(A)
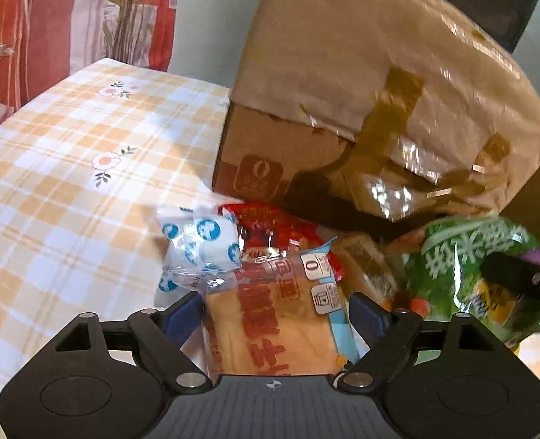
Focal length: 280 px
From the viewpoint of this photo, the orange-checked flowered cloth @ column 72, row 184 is 21.0 cm away.
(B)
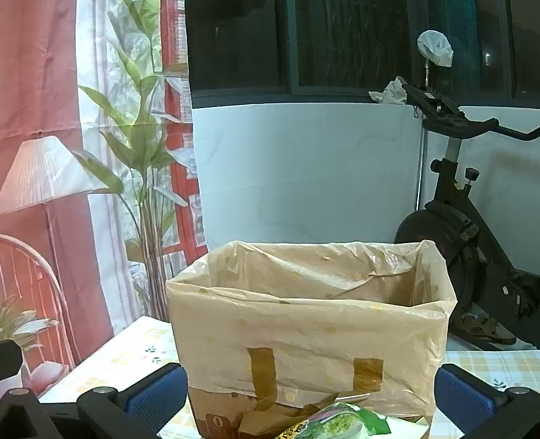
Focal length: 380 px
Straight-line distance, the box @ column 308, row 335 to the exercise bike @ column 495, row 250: 111.9 cm.
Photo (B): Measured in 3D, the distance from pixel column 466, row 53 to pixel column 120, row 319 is 184.5 cm.
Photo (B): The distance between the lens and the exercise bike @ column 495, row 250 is 118.5 cm.
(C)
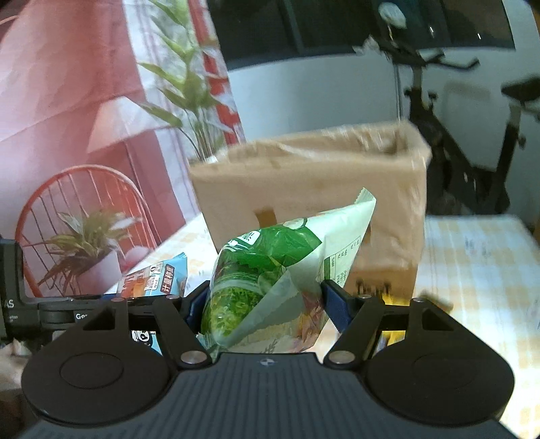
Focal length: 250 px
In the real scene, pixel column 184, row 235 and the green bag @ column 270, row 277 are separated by 61.7 cm, point to point.
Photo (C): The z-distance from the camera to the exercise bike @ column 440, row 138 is 97.0 cm.
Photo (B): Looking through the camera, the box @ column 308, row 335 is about 35.1 cm away.
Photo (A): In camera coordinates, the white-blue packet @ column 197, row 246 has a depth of 17.3 cm.
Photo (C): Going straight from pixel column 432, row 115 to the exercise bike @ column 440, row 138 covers 12.5 cm.
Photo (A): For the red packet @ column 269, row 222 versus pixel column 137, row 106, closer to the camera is the red packet @ column 269, row 222.
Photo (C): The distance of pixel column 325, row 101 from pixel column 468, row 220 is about 110.2 cm.
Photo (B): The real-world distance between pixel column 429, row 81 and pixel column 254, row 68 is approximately 85.6 cm.
